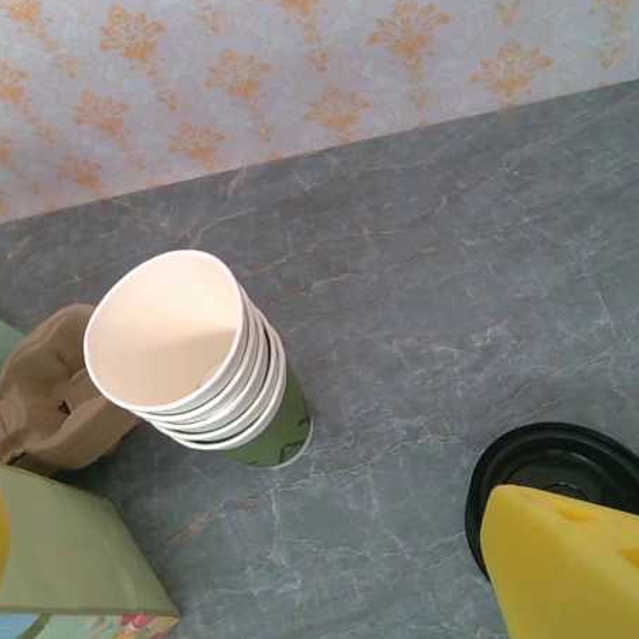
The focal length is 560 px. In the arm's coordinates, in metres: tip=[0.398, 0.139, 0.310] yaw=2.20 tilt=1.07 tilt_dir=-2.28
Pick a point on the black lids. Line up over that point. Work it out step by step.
Black lids: at (570, 469)
Going straight down, the gripper lands at: (438, 611)
Offset right in the picture ≈ 0.085 m
Offset up in the picture ≈ 0.062 m
Picture right, in the arm's axes = (cos(yaw), sin(yaw)) = (cos(2.20), sin(2.20)) = (-0.589, 0.808)
Picture up, in the arm's axes = (-sin(yaw), cos(yaw)) = (-0.808, -0.589)
Move = offset right * picture right + offset up * picture up = 0.085 * (-0.589, 0.808) + 0.062 * (-0.808, -0.589) = (-0.100, 0.032) m
Goal = tip + move = (0.398, 0.139) + (-0.100, 0.032) = (0.298, 0.171) m
Distance to move = sqrt((-0.100)^2 + 0.032^2) = 0.105 m
Lined up before moving (within 0.02 m)? 0.105 >= 0.02, so no
